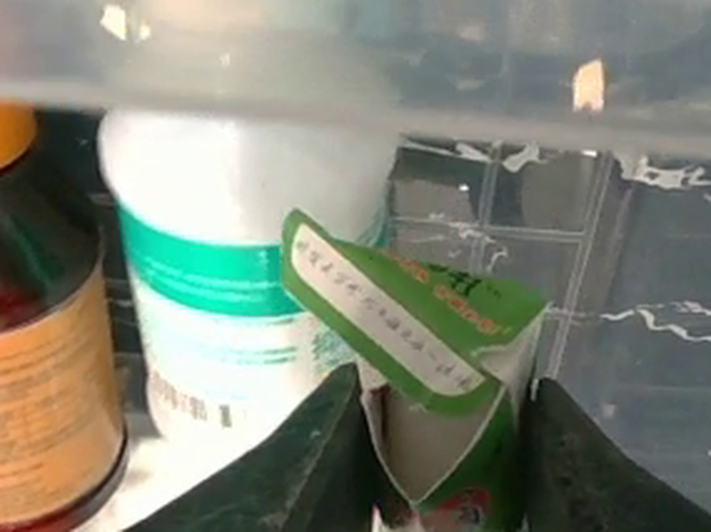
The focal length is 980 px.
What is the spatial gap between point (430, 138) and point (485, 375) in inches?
2.74

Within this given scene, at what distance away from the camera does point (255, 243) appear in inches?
5.67

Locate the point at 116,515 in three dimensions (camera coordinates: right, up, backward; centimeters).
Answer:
(-5.0, -5.2, -21.1)

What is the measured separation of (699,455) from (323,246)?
0.513ft

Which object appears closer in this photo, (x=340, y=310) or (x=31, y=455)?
(x=340, y=310)

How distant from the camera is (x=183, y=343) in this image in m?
0.161

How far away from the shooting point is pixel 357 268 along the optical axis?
12.5 cm

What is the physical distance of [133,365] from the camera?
0.703ft

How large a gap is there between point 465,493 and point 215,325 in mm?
49

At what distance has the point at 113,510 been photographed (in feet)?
0.695

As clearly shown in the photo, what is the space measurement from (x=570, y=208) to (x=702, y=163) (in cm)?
2.7

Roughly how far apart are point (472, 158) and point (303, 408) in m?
0.077

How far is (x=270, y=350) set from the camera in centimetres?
15.7

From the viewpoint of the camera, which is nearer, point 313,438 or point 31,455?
point 313,438

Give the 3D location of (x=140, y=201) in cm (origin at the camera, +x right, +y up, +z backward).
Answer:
(-3.1, 0.9, -14.7)

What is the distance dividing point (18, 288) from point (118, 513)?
0.069m

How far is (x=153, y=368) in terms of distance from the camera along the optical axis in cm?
17.5

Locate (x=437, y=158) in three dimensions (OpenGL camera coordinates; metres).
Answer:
(0.016, 0.020, -0.187)

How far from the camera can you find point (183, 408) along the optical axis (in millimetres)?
172

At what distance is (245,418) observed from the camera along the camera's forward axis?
16.8cm
